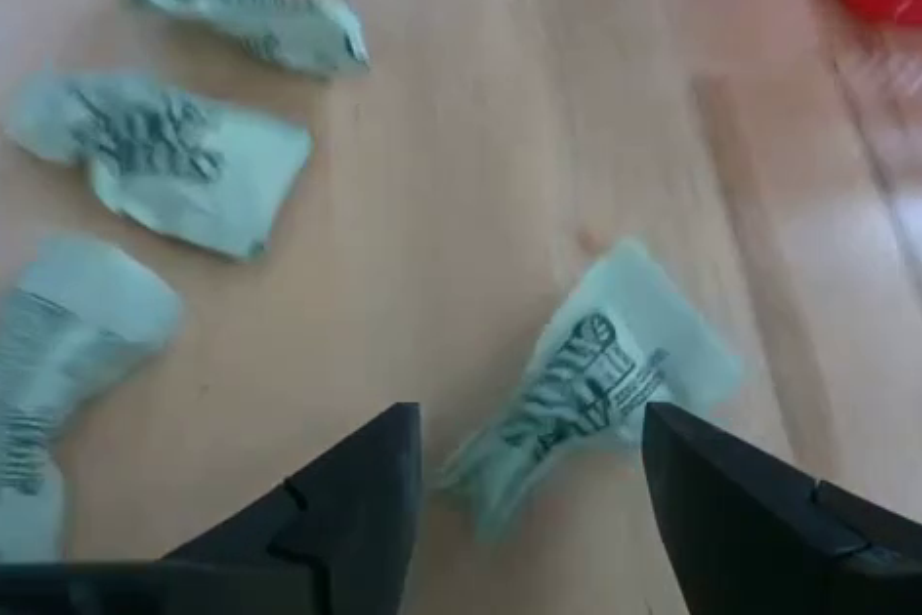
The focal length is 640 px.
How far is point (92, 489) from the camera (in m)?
0.10
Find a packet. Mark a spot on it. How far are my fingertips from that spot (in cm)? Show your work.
Where the fingertips would meet: at (548, 439), depth ≈ 10.9 cm
Packet: at (631, 352), depth ≈ 11.5 cm
Ahead = object depth - fingertip depth = 11.5 - 10.9 = 0.6 cm
Right of the fingertips ≈ 1.6 cm
Down from the fingertips ≈ -1.4 cm
Straight-line distance = √(ahead² + right² + down²) = √(0.6² + 1.6² + (-1.4)²) = 2.2 cm
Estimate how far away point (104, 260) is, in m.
0.10
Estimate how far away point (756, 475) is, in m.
0.08
